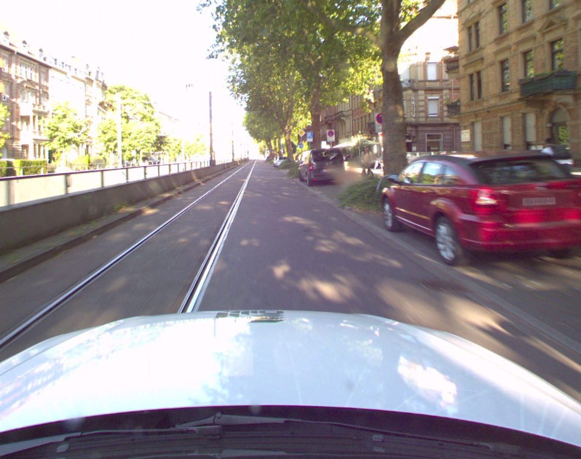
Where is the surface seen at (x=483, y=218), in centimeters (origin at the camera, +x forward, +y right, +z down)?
(555, 237, -18)

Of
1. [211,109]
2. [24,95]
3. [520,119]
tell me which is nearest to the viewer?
[520,119]

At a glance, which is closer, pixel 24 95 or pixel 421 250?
pixel 421 250

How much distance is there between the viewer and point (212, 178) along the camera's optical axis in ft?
102

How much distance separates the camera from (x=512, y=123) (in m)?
26.6

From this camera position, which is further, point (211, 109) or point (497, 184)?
point (211, 109)

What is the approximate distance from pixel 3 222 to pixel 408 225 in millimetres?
6791

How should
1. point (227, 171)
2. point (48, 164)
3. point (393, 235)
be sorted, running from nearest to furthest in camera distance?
point (393, 235)
point (227, 171)
point (48, 164)

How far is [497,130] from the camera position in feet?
92.9

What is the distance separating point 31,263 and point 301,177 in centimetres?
1960

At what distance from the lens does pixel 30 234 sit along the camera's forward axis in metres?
6.37

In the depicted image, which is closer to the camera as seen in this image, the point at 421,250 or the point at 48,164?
the point at 421,250

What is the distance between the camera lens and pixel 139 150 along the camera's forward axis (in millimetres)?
71522

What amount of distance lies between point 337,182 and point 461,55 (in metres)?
17.0

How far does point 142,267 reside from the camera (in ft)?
21.4

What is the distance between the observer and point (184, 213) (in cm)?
1270

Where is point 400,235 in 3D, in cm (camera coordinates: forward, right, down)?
(887, 217, 6)

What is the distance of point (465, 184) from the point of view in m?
5.89

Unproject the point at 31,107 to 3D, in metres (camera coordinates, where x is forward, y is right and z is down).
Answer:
(50.66, -35.02, -15.84)

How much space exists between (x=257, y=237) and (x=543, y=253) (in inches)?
192

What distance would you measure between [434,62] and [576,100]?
27.1 meters

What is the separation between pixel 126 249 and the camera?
25.8 feet

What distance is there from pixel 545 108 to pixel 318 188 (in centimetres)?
1350
